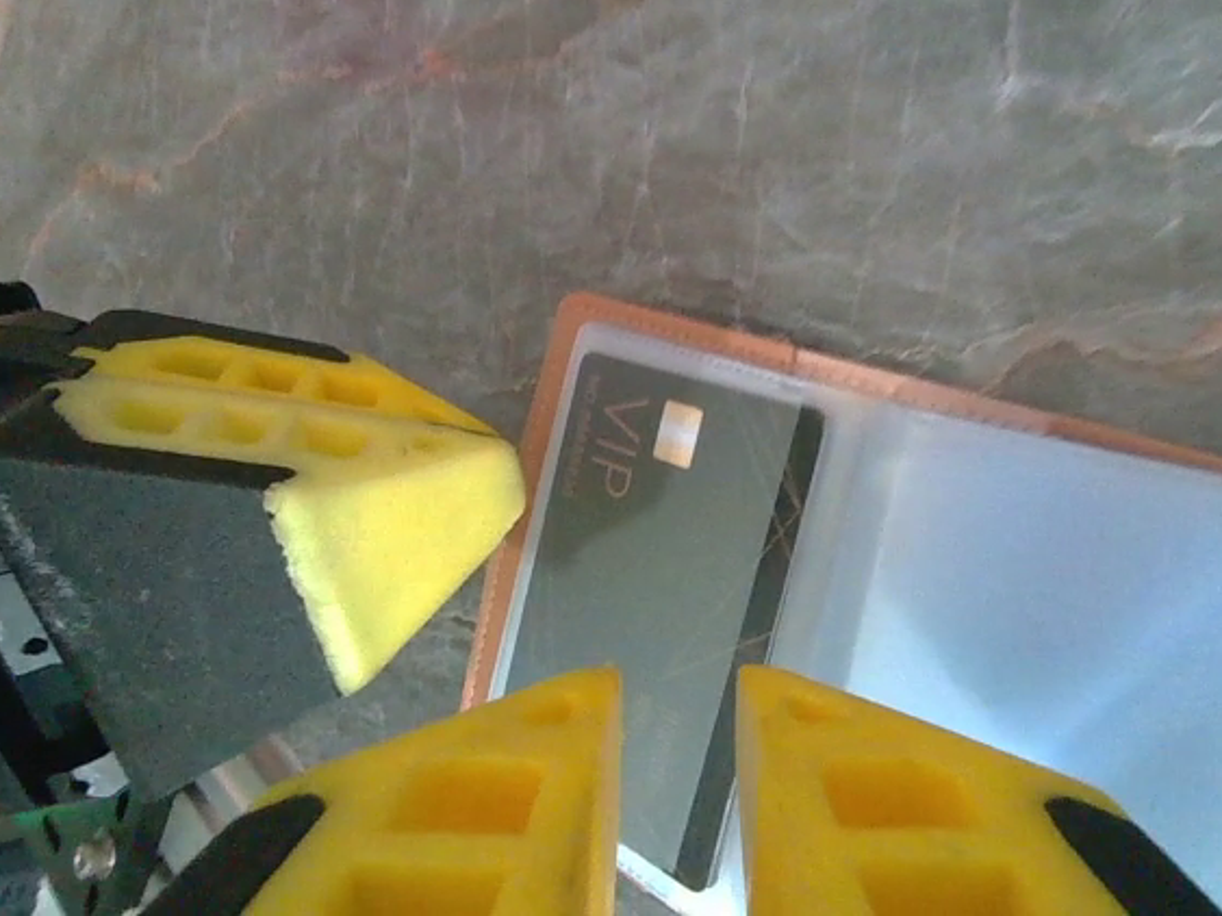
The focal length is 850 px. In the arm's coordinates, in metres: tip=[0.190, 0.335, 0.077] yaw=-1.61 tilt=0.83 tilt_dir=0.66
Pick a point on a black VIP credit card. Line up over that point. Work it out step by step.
Black VIP credit card: at (682, 476)
Spot straight below the gripper: (871, 647)
Offset right in the image ≈ -0.036 m
Offset up in the image ≈ 0.028 m
Image right, in the arm's axes = (cos(yaw), sin(yaw)) = (cos(-1.61), sin(-1.61)) = (-0.039, -0.999)
Image up, in the arm's axes = (-sin(yaw), cos(yaw)) = (0.999, -0.039)
Move = offset right × image right + offset up × image up = -0.036 × (-0.039, -0.999) + 0.028 × (0.999, -0.039) = (0.029, 0.035) m
Goal = tip + move = (0.190, 0.335) + (0.029, 0.035) = (0.219, 0.370) m
Length of the move = √(0.029² + 0.035²) = 0.045 m
Already lined up (within 0.02 m)? 0.045 ≥ 0.02, so no
